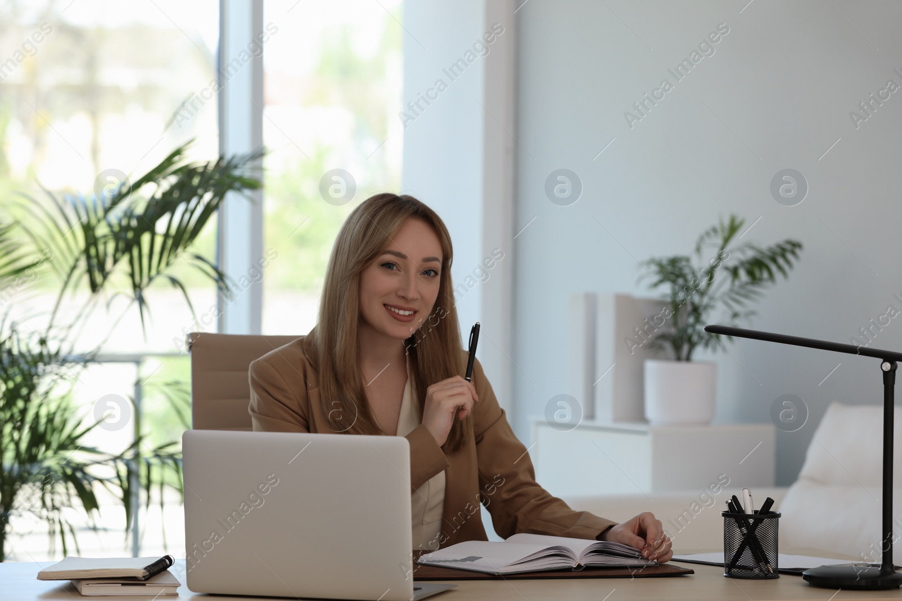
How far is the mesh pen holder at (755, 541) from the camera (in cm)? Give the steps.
Endpoints: (751, 514), (751, 579)
True span: about 9.1 cm
Span in pixels = 579 - 514 = 65 px
Focal length: about 2510 px
Distance = focal length * true span / span in pixels = 2510 * 9.1 / 65 = 351.4 cm
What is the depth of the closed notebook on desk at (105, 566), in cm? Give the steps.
Endpoints: (41, 570), (169, 567)
True span: about 17.5 cm
Span in pixels = sqrt((169 - 41)^2 + (570 - 567)^2) = 128 px
Distance = focal length * true span / span in pixels = 2510 * 17.5 / 128 = 343.2 cm
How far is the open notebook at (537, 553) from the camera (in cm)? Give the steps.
Endpoints: (417, 562), (637, 550)
True span: about 31.2 cm
Span in pixels = sqrt((637 - 417)^2 + (562 - 550)^2) = 220 px
Distance = focal length * true span / span in pixels = 2510 * 31.2 / 220 = 356.0 cm
